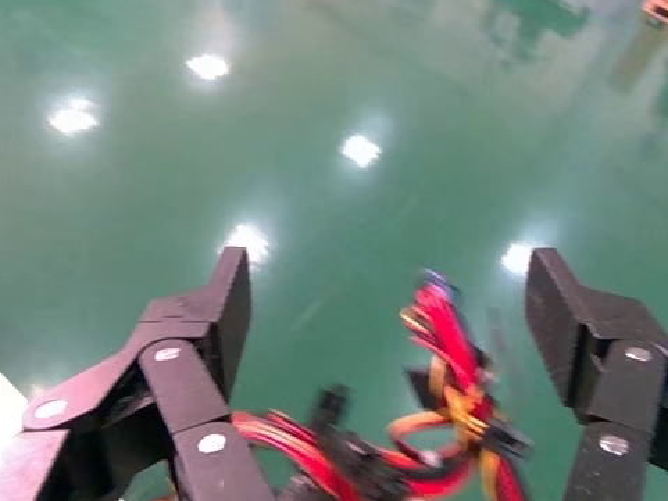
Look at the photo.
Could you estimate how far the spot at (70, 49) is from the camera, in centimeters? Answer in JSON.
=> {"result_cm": 213.6}
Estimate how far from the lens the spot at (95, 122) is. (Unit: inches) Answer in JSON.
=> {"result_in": 74.9}
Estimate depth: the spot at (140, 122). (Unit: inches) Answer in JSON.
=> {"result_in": 77.1}
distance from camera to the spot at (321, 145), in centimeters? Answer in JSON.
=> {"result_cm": 210.0}
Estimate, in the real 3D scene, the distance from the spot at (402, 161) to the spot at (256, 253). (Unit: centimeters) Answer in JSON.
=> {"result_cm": 70.9}
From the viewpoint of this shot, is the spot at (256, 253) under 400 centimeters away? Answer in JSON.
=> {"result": true}
